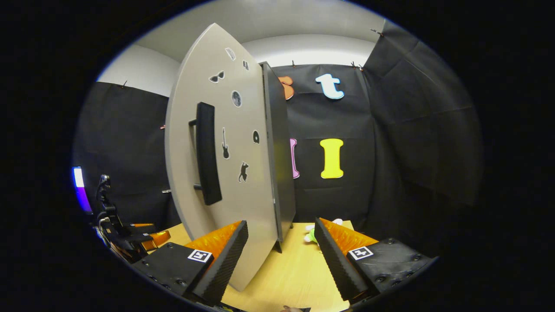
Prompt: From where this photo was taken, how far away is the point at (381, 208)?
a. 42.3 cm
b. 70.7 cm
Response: b

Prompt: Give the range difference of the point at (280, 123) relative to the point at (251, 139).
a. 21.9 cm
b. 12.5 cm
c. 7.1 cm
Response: a

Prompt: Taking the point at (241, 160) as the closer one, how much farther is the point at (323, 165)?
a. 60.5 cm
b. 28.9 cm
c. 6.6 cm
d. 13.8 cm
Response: a

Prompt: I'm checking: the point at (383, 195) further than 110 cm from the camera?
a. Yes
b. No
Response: b

